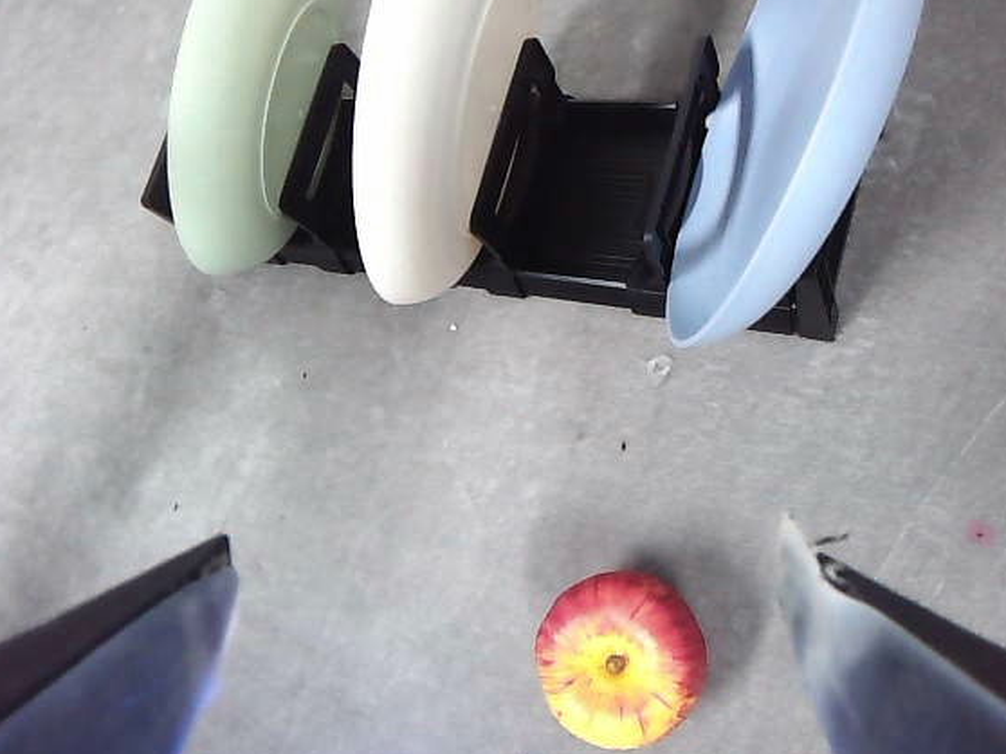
A grasp on the apple requires a jaw opening of about 6.9 cm.
The range from the camera to the plate seen at column 260, row 33 is 37.1 cm.
The estimated depth of the apple from the camera is 32.5 cm.
